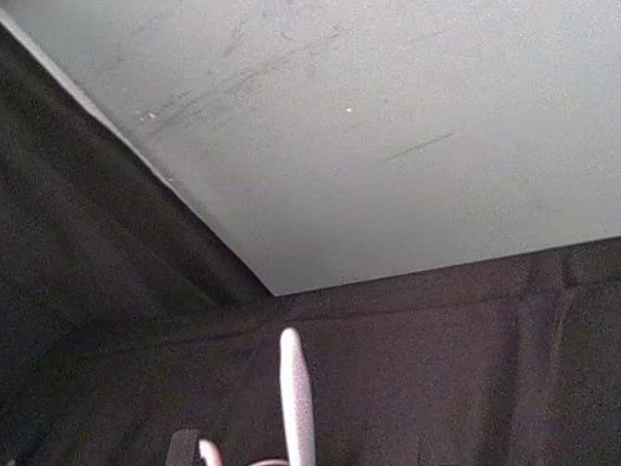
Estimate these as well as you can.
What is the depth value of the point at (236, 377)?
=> 52.6 centimeters
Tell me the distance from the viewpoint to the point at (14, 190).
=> 85.1 centimeters
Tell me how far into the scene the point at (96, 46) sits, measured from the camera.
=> 81.6 centimeters
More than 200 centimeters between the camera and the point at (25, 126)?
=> no
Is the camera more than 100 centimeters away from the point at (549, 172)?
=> no
